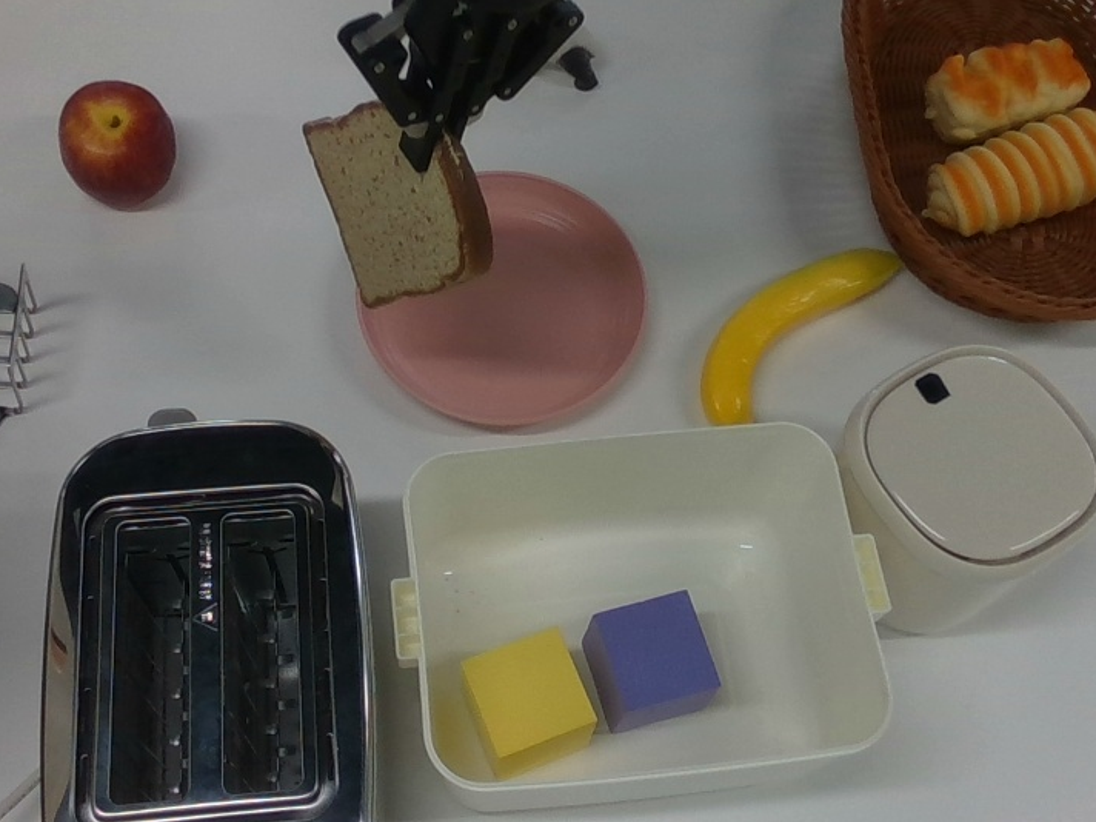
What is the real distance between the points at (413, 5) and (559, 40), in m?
0.099
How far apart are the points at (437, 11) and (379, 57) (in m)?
0.034
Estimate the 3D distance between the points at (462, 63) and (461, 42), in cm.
1.9
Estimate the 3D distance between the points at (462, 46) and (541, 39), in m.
0.061
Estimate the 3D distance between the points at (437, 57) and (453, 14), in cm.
2.5
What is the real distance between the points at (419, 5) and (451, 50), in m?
0.031
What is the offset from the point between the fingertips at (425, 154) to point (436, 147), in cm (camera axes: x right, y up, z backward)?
0.6, 0.3, 0.4
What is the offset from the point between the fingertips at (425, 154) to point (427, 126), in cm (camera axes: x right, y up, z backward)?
0.2, 0.8, 3.2
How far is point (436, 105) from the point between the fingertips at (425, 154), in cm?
5.4
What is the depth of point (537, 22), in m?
0.681
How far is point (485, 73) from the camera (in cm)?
67.1
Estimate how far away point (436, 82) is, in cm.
66.4
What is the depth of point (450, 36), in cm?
63.9
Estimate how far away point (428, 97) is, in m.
0.677
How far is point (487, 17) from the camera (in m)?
0.646
